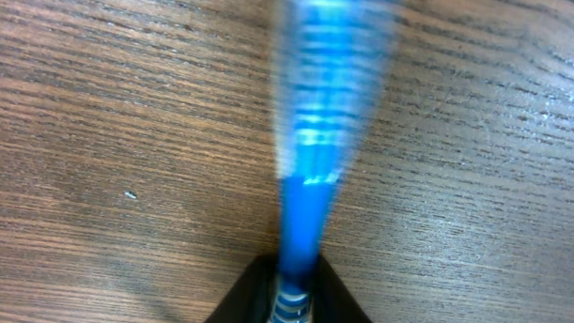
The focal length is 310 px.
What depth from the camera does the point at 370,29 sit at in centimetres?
6.2

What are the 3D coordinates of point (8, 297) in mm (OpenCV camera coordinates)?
(-93, 46, 103)

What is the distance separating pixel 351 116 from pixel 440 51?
0.075 feet

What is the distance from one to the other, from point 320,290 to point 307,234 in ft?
0.060

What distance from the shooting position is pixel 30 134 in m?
0.074

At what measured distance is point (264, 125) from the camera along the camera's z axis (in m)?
0.072

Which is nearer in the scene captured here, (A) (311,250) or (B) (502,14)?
(B) (502,14)

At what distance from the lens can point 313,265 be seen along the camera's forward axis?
9.2cm

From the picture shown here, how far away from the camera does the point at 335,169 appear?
78 mm

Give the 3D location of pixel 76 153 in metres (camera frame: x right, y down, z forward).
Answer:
(-0.052, -0.002, 0.076)

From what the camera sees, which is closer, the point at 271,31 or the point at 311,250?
the point at 271,31

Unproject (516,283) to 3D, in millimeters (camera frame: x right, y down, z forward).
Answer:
(77, 41, 100)

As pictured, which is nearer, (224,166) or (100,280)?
(224,166)

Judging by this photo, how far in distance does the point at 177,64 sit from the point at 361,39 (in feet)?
0.128

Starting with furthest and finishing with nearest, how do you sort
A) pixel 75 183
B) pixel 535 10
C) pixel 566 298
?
1. pixel 566 298
2. pixel 75 183
3. pixel 535 10

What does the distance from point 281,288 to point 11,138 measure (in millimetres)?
82

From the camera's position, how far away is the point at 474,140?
0.074 m

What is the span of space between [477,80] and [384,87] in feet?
0.068

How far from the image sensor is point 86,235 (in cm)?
8.9

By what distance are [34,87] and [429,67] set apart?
8.7cm

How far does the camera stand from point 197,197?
8.3 cm

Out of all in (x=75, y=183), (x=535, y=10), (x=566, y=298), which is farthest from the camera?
(x=566, y=298)

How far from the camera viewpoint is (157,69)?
0.066 m
